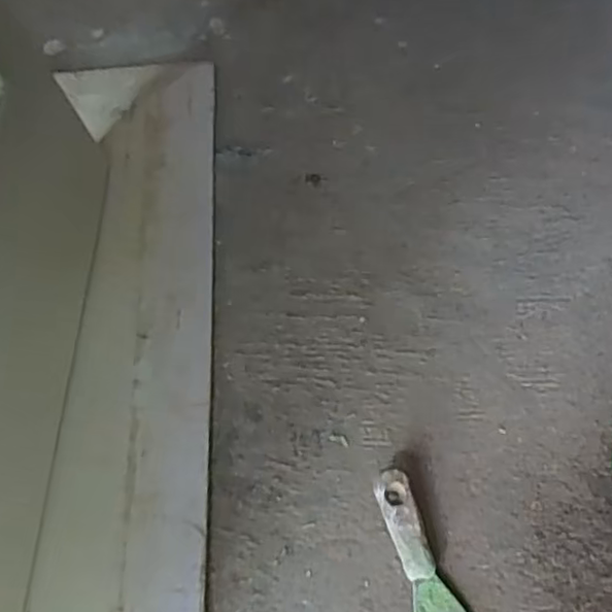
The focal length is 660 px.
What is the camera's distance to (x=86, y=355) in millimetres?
624

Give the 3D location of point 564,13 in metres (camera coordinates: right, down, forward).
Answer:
(0.348, -0.393, 0.865)

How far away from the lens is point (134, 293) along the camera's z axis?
2.158 ft

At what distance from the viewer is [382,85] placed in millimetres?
802

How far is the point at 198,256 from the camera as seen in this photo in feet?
2.231

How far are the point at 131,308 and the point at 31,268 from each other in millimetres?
93

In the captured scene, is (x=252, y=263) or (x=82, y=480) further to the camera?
(x=252, y=263)

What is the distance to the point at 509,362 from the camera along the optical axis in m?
0.591

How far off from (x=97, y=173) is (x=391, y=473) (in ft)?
1.483

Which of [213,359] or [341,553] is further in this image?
[213,359]

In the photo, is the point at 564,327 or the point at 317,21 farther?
the point at 317,21

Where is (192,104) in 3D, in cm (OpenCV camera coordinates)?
(-13.0, -23.4, 78.6)

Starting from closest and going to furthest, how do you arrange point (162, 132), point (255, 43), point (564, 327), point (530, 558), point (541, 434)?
1. point (530, 558)
2. point (541, 434)
3. point (564, 327)
4. point (162, 132)
5. point (255, 43)

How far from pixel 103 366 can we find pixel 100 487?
0.363 feet

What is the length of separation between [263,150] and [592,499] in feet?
1.624

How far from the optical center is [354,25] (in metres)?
0.862

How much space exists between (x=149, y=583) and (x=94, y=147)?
0.461 meters

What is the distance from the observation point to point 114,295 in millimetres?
656

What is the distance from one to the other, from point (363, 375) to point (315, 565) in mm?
167

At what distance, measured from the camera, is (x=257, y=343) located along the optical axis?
2.042 feet

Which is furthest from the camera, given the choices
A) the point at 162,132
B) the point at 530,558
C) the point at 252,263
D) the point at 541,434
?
the point at 162,132

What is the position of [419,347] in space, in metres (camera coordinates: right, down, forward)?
(0.106, 0.039, 0.604)

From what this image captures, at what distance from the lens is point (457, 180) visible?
28.09 inches
